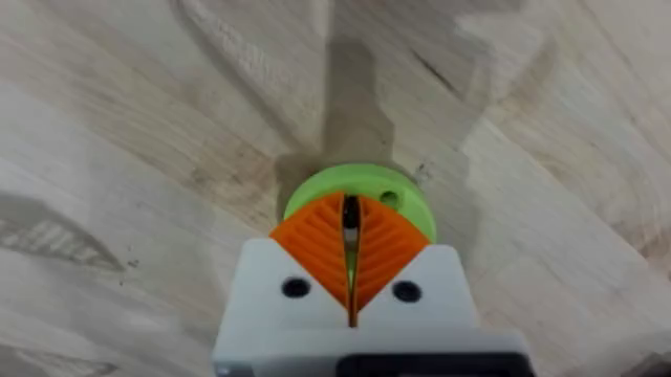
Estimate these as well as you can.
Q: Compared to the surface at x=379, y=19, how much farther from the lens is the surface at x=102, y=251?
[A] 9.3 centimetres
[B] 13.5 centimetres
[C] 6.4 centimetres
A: [C]
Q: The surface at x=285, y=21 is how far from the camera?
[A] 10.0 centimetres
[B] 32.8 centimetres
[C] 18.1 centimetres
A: [C]
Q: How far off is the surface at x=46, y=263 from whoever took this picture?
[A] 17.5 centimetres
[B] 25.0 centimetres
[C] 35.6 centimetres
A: [B]
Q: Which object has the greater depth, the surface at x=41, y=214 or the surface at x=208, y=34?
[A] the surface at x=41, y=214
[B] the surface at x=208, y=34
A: [A]
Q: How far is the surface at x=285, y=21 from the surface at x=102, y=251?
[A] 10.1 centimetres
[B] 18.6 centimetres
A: [B]
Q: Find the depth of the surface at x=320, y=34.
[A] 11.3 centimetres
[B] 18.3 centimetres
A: [B]
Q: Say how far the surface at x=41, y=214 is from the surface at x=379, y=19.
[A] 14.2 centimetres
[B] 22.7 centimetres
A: [B]
